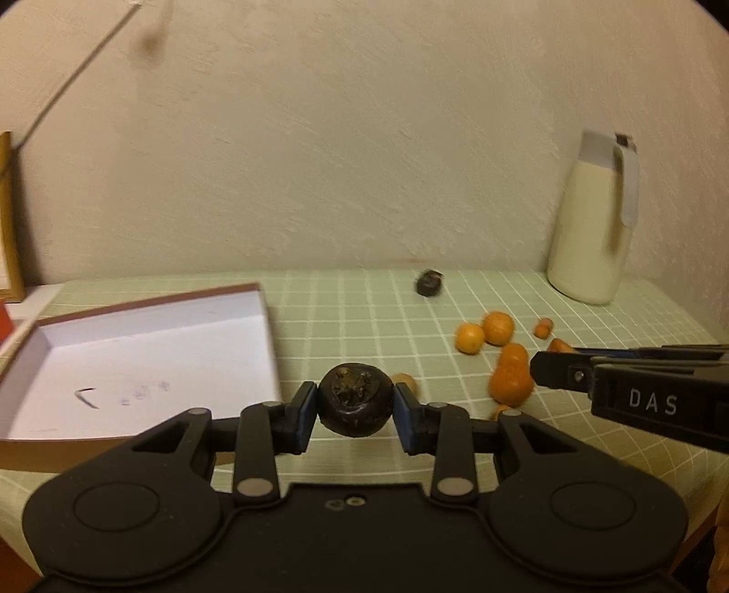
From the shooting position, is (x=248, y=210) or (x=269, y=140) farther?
(x=248, y=210)

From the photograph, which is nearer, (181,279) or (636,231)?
(181,279)

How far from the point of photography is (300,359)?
339 millimetres

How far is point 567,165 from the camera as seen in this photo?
471mm

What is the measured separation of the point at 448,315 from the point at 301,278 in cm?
21.6

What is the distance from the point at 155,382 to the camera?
29.0 centimetres

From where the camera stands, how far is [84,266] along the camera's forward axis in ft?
1.61

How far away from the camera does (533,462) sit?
0.07m

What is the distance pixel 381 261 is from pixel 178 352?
0.34 meters

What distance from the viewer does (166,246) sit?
49.7 cm

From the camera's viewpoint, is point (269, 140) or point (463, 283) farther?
point (463, 283)

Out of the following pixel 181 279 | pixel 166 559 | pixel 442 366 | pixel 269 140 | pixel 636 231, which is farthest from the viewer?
pixel 636 231

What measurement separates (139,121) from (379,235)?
437mm

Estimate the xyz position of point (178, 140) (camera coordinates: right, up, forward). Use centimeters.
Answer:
(-27.4, 25.8, 41.6)

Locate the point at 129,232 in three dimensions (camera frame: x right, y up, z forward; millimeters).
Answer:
(-394, 132, 475)

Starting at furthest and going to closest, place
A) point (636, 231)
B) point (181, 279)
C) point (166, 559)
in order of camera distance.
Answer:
point (636, 231), point (181, 279), point (166, 559)

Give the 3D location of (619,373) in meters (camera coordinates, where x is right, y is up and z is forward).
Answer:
(0.086, -0.021, 0.087)

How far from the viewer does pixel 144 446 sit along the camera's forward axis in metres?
0.07

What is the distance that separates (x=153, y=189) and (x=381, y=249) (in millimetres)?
387

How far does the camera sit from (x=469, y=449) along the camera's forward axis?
0.07 m

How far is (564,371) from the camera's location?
5.35 inches

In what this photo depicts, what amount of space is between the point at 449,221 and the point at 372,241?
0.13m

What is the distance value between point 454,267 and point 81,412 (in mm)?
570
